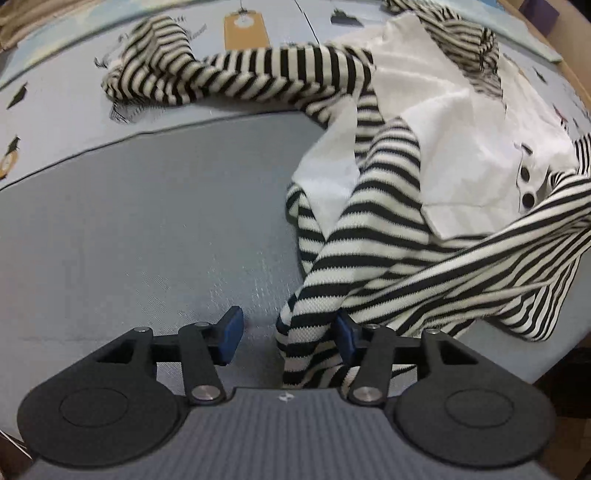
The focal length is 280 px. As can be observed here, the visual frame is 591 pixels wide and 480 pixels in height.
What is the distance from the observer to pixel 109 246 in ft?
0.65

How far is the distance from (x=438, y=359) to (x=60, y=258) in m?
0.29

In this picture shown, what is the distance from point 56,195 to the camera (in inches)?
8.10

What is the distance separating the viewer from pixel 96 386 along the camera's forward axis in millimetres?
51

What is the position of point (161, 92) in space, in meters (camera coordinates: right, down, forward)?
(-0.128, -0.155, 0.224)

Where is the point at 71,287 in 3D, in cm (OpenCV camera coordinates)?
(-19.2, 3.6, 18.5)

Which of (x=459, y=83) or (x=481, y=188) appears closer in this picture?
(x=481, y=188)

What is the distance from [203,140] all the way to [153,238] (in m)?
0.10

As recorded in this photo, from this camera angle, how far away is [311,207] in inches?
7.58

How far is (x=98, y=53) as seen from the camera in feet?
0.89

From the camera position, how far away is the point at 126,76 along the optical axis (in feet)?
0.69

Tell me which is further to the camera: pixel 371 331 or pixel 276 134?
pixel 276 134

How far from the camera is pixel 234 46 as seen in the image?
10.78 inches

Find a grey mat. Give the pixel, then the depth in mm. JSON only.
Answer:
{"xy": [148, 229], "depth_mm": 204}

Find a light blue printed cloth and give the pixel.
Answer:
[55, 111]

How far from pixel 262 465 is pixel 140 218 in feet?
0.71

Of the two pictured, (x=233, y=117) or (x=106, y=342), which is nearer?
(x=106, y=342)

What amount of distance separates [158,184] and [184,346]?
0.18 metres

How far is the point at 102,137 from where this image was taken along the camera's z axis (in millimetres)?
226
